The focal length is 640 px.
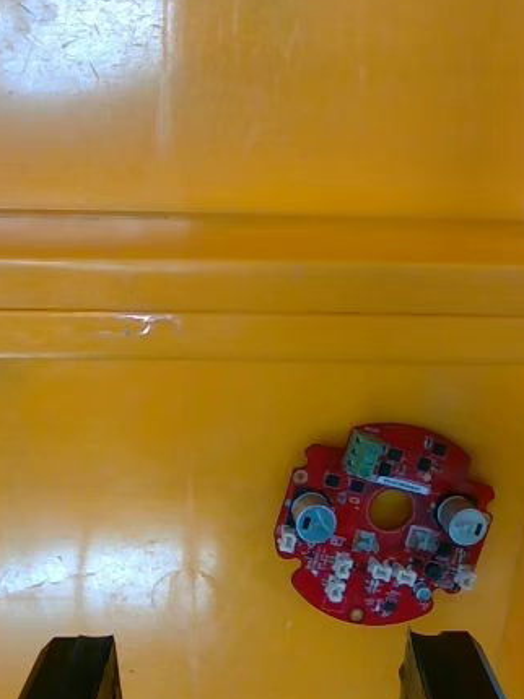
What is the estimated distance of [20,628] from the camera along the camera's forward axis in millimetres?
292

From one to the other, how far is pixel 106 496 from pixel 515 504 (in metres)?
0.178

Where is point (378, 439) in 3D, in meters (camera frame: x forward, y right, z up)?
(0.259, 0.047, -0.037)

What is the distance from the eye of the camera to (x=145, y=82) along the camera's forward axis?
0.728 feet

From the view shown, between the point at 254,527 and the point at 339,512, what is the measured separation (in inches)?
1.52

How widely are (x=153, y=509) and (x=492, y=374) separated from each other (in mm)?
153

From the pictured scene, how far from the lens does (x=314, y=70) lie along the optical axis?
0.222m

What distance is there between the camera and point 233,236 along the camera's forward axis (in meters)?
0.213

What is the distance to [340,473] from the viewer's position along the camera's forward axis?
26.5cm

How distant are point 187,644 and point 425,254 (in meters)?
0.216

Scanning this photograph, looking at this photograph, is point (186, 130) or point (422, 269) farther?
point (186, 130)

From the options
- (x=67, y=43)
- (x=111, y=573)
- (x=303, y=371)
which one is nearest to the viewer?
(x=67, y=43)

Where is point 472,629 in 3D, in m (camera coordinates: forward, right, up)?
(0.300, 0.100, -0.133)

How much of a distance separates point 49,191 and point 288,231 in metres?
0.088

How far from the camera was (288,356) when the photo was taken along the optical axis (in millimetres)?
187

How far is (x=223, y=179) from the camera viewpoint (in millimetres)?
233

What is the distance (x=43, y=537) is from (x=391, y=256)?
0.636ft

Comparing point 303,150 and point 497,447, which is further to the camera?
point 497,447

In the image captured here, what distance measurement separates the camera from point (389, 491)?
0.268 m

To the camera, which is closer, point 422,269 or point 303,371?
point 422,269

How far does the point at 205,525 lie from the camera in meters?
0.278

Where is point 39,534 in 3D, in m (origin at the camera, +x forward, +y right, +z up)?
(0.277, -0.096, -0.080)

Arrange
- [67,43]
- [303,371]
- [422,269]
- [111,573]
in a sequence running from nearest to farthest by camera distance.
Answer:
[422,269] < [67,43] < [303,371] < [111,573]
